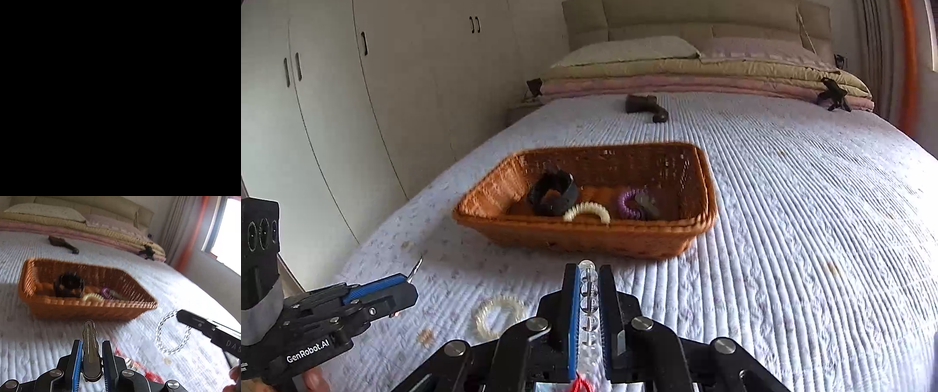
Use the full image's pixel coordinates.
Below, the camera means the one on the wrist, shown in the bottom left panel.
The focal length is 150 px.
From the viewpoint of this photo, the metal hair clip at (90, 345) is 11.9 centimetres away.
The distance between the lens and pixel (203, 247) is 186.3 centimetres.
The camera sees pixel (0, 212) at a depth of 72.4 centimetres.
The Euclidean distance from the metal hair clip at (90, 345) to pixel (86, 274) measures 29.9 centimetres.
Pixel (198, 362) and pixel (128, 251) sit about 126.0 centimetres from each other.
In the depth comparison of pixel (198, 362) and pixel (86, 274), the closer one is pixel (198, 362).
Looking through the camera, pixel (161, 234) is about 235.9 centimetres away.
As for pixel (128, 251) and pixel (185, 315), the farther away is pixel (128, 251).
